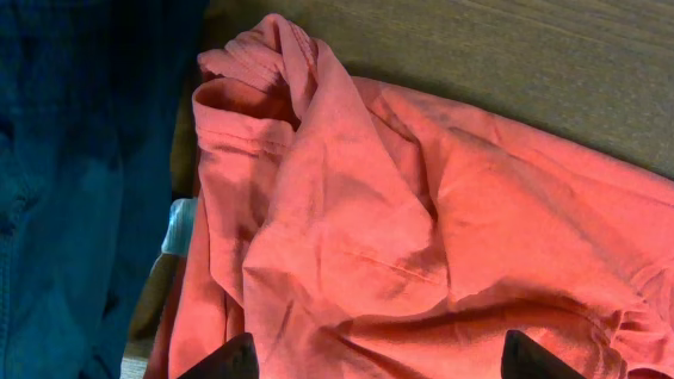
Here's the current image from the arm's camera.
With respect to the dark blue garment at (72, 179), the orange shirt at (394, 240) is positioned to the right in the frame.
Considering only the image's vertical axis, the way the dark blue garment at (72, 179) lies from the orange shirt at (394, 240) is up.
